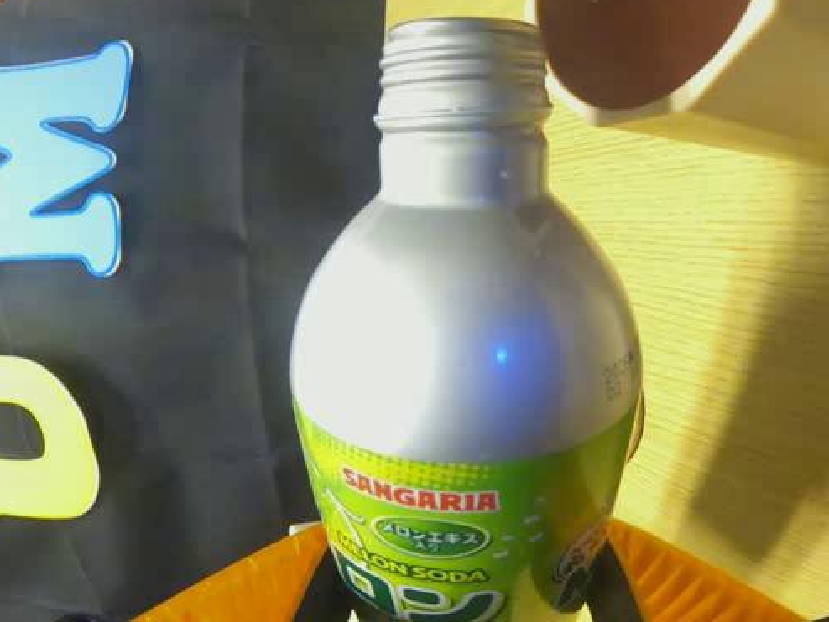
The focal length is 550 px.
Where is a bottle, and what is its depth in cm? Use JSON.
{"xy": [460, 388], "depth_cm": 7.5}
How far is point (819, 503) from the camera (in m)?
0.17
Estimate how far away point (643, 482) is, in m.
0.27
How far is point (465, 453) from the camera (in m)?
0.08
